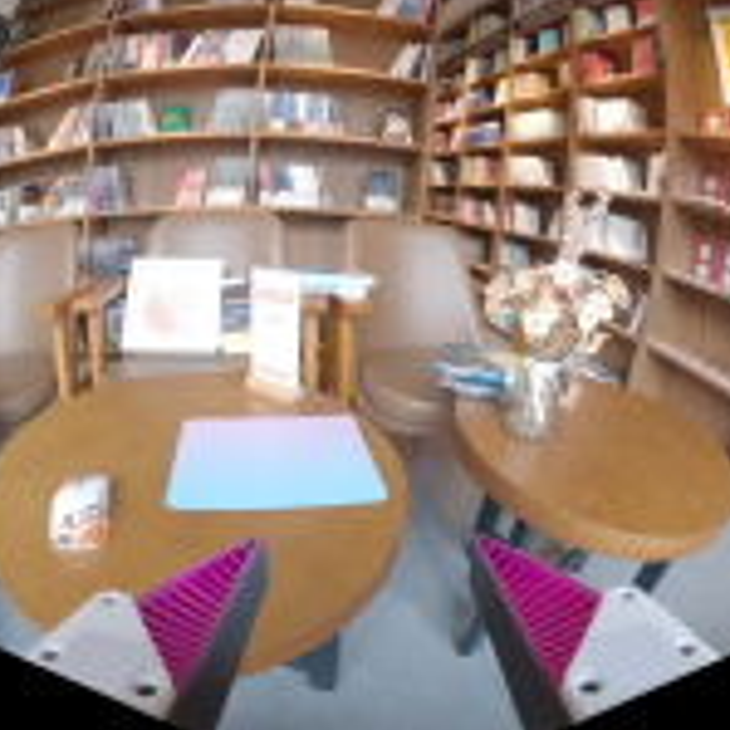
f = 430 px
Question: Find the depth of the spot at pixel <75, 345>.
Answer: ~1053 millimeters

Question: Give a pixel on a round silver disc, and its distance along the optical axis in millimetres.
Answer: No round silver disc in view

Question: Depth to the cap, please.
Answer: No cap in view

Question: need distance the spot at pixel <301, 507> to the spot at pixel <296, 374>
Answer: ~281 millimeters

